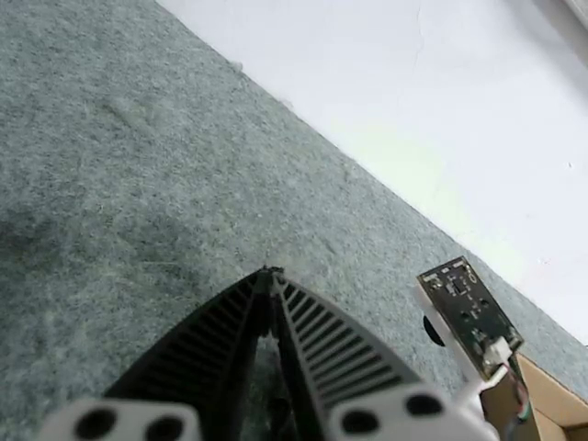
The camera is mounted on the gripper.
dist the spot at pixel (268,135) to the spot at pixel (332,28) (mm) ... 135
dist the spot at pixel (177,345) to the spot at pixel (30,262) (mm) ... 125
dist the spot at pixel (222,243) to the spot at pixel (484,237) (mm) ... 418
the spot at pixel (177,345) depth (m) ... 0.096
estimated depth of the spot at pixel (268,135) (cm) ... 37.0
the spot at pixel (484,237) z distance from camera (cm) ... 55.3
